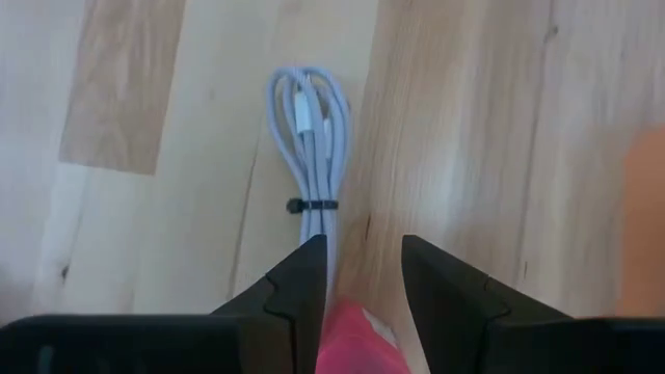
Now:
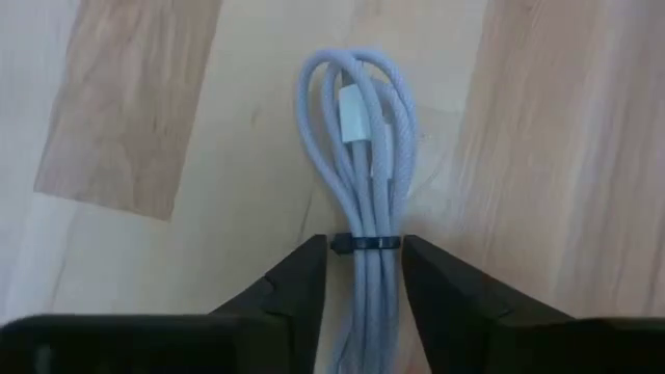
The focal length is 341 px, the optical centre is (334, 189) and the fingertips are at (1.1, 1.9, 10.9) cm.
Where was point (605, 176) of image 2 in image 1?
[478, 132]
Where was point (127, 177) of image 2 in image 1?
[122, 147]
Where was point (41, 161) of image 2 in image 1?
[62, 139]
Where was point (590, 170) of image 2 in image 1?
[466, 129]
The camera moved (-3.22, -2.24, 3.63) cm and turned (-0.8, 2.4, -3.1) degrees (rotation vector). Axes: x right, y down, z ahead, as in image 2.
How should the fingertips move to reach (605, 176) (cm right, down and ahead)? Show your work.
In image 1: (478, 132)
Lens distortion: small
Without the rotation = (478, 132) rotated by (0.8, -2.4, 3.1) degrees = (465, 135)
Shift in x = 465 - 605 = -140 px
Pixels from centre = 465 - 334 = 131 px
Depth = (focal length * move right - pixels from centre * move ahead) / shift = (341 * (-3.22) - 131 * 3.63) / (-140) = (-1098.02 - 475.53) / (-140) = -1573.55 / (-140) = 11.2 cm
Right of the camera = (x - centre x) * depth / focal length = (605 - 334) * 11.2 / 341 = 8.9 cm
Down from the camera = (y - centre y) * depth / focal length = (176 - 189) * 11.2 / 341 = -0.4 cm
Offset = (right, down, depth) - fingertips = (8.9, -0.4, 11.2) - (1.1, 1.9, 10.9) = (7.8, -2.3, 0.3) cm
If I closed now, would that point be between the fingertips? no
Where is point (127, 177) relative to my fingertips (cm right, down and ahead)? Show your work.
In image 1: (122, 147)
Lens distortion: small
Without the rotation = (122, 147) rotated by (0.8, -2.4, 3.1) degrees = (104, 129)
Shift in y = 129 - 177 = -48 px
Pixels from centre = 129 - 189 = -60 px
Depth = (focal length * move down - pixels from centre * move ahead) / shift = (341 * (-2.24) - (-60) * 3.63) / (-48) = (-763.84 - (-217.8)) / (-48) = -546.04 / (-48) = 11.4 cm
Right of the camera = (x - centre x) * depth / focal length = (127 - 334) * 11.4 / 341 = -6.9 cm
Down from the camera = (y - centre y) * depth / focal length = (177 - 189) * 11.4 / 341 = -0.4 cm
Offset = (right, down, depth) - fingertips = (-6.9, -0.4, 11.4) - (1.1, 1.9, 10.9) = (-8.0, -2.3, 0.5) cm
If I closed now, would that point be between the fingertips? no
